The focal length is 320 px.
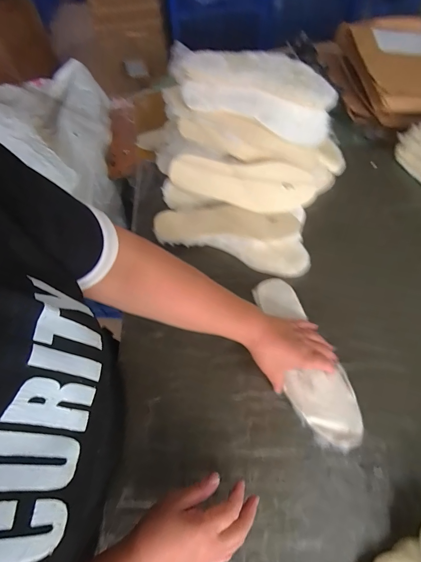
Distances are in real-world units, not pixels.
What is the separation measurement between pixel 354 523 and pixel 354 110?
2.696 ft

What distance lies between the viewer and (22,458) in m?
0.227

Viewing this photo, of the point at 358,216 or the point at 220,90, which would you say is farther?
the point at 358,216

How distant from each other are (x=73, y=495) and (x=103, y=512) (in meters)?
0.228

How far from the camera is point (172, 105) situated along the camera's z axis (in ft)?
2.043

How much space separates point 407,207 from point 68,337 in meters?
0.706

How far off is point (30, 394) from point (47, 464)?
0.054 m

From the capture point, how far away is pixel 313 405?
481 mm

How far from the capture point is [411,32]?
915mm

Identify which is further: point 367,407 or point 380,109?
point 380,109

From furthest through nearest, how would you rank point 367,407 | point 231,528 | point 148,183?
point 148,183 → point 367,407 → point 231,528

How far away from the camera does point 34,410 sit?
0.776 ft

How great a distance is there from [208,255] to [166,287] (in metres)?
0.243

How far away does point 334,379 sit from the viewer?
49.3 centimetres

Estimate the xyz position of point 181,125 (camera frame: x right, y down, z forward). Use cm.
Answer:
(-5.5, -29.9, 62.4)

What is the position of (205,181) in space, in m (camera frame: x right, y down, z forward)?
(-0.009, -0.189, 0.614)

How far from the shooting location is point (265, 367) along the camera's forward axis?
0.466 metres

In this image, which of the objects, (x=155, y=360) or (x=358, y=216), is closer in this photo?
(x=155, y=360)

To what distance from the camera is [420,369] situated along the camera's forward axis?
0.522 metres

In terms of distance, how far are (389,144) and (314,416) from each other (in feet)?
2.137

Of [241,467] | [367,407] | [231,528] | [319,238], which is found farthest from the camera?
[319,238]

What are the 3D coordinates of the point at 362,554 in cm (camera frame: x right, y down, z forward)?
(19.0, 34.1, 40.4)

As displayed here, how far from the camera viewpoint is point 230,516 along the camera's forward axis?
356mm
